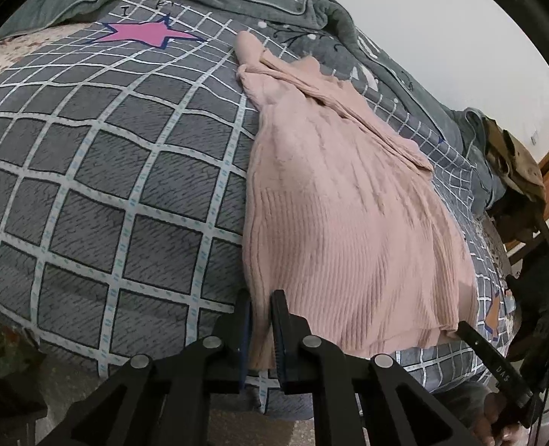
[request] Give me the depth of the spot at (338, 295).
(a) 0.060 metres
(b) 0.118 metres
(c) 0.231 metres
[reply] b
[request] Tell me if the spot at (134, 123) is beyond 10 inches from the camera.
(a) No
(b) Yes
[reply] a
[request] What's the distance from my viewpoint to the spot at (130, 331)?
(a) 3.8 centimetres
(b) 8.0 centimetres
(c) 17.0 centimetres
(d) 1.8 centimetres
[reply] b
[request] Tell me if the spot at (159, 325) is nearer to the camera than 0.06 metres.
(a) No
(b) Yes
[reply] a
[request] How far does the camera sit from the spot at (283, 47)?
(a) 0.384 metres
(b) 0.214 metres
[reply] a
